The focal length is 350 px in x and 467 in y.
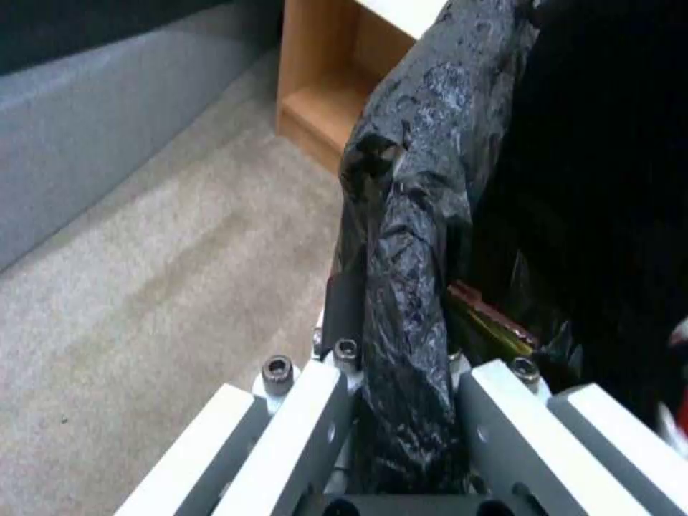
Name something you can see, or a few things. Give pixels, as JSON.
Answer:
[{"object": "black bin bag", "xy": [408, 237]}]

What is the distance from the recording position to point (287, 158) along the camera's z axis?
769 millimetres

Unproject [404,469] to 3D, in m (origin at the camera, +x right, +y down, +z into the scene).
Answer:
(0.014, 0.037, 0.083)

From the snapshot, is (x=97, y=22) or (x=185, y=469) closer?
(x=185, y=469)

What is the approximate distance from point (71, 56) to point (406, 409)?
0.59 m

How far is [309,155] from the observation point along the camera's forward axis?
0.79 m

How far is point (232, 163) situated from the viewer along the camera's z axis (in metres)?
0.72

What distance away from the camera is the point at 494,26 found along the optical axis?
0.13 meters

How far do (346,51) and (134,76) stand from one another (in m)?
0.51

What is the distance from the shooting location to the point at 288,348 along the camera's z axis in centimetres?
53.9

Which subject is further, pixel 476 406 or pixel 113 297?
pixel 113 297

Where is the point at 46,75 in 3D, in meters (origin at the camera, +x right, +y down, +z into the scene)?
(-0.386, -0.177, 0.445)

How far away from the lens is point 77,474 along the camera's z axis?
393 millimetres

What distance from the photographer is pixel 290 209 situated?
2.272 ft

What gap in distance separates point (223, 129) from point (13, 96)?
0.38 m

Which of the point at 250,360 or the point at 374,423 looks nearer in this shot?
the point at 374,423

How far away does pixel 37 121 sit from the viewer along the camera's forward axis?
45.1cm

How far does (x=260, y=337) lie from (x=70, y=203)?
33.5 cm
